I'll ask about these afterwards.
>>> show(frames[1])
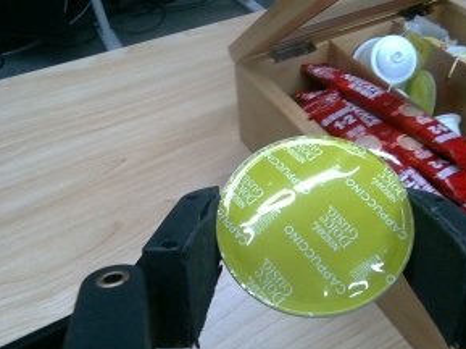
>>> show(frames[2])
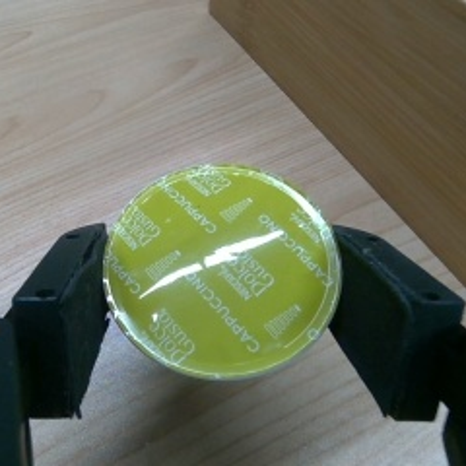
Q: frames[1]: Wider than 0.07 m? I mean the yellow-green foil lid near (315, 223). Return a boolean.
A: False
